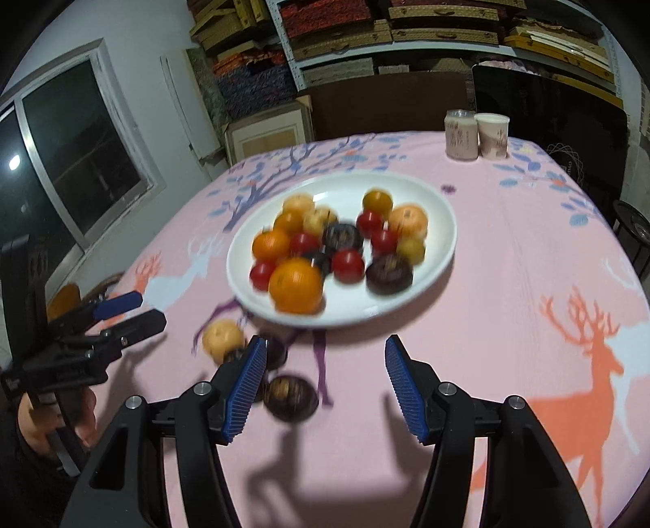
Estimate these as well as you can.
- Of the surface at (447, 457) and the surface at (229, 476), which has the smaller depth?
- the surface at (447, 457)
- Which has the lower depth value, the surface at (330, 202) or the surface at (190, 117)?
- the surface at (330, 202)
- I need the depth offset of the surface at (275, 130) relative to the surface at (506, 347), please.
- 111.0 centimetres
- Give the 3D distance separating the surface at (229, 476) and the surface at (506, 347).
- 24.6 centimetres
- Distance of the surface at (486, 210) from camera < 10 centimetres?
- nope
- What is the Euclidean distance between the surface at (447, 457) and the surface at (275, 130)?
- 155.8 centimetres
